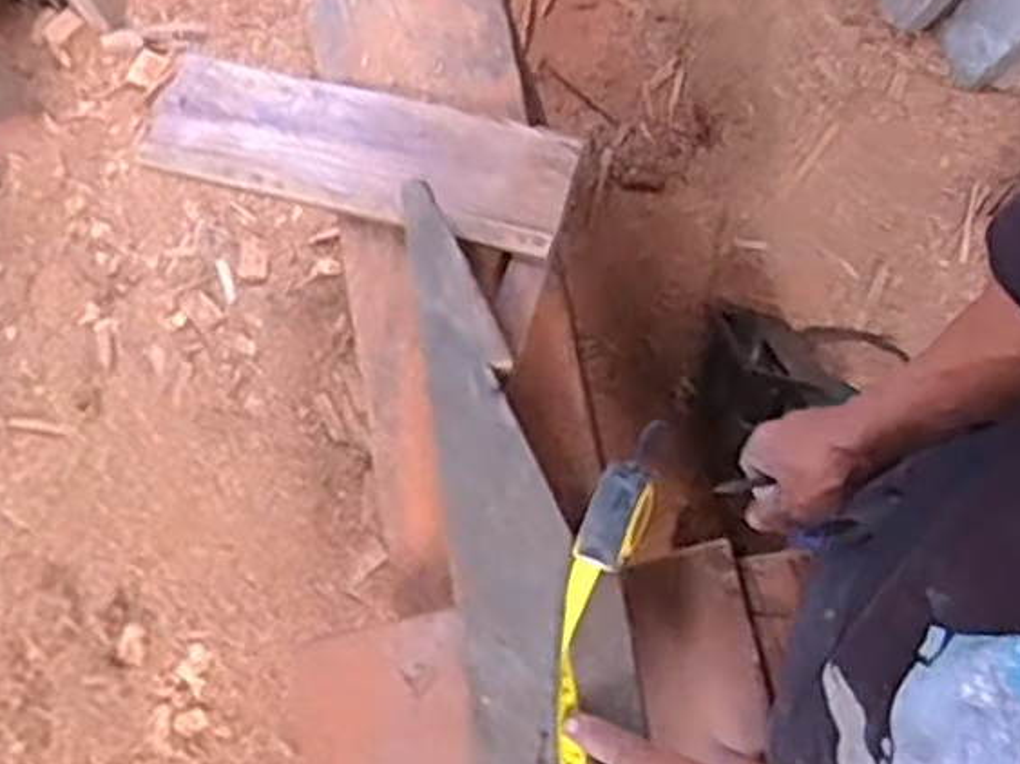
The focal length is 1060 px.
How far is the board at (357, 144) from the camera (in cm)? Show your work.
Edge pixels: (154, 102), (566, 200)
Actual size ≈ 37.3 cm
Size in pixels = √((566 − 154)² + (200 − 102)²) = 423 px
Distance = focal length × actual size ÷ size in pixels = 1060 × 37.3 ÷ 423 = 93.5 cm
